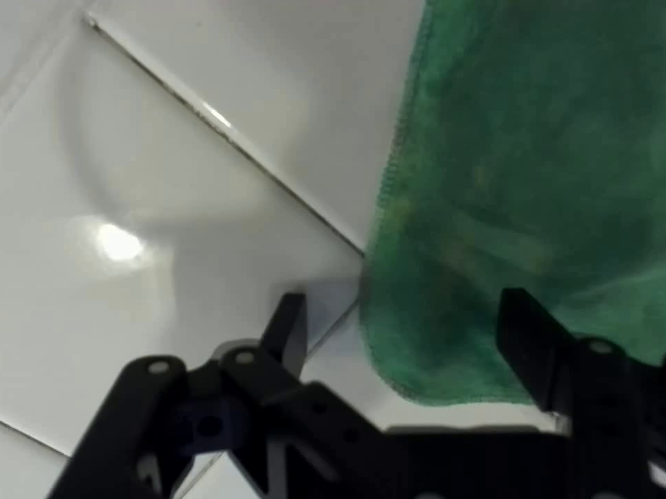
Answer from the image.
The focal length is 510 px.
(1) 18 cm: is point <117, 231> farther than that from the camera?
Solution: no
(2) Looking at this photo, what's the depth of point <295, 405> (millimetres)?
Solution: 96 mm
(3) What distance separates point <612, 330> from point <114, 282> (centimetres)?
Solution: 17.2 cm
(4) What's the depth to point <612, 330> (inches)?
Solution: 7.4 in
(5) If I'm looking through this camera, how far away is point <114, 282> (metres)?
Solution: 0.147 m
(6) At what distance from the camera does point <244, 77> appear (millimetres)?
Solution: 139 mm
